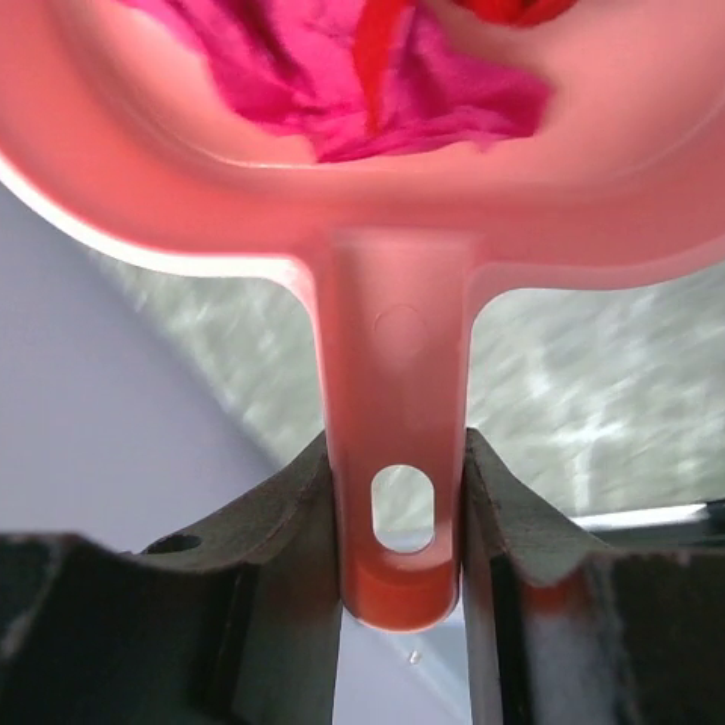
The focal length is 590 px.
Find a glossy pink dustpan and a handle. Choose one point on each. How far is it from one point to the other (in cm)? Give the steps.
Glossy pink dustpan: at (703, 117), depth ≈ 10.4 cm
Handle: at (391, 316), depth ≈ 10.0 cm
Difference in the image plane ≈ 6.6 cm
Depth difference = 10.4 - 10.0 = 0.4 cm
Total distance = sqrt(difference in the image plane^2 + depth difference^2) = sqrt(6.6^2 + 0.4^2) = 6.6 cm
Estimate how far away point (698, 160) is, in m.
0.103
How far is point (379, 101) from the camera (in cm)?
10.7
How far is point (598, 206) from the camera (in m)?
0.107
